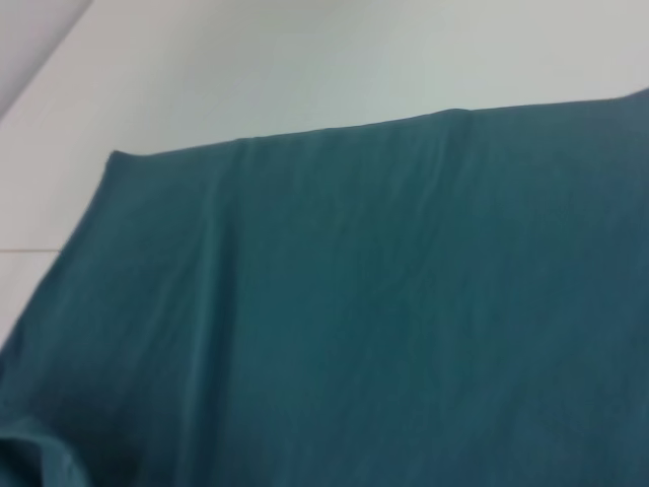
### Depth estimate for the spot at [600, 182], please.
Close to 379 millimetres.

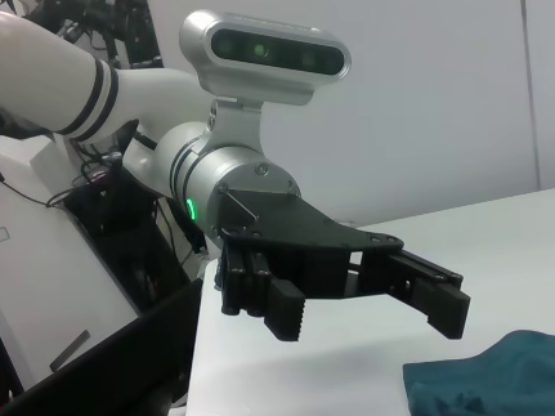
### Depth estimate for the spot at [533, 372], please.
Close to 457 millimetres.

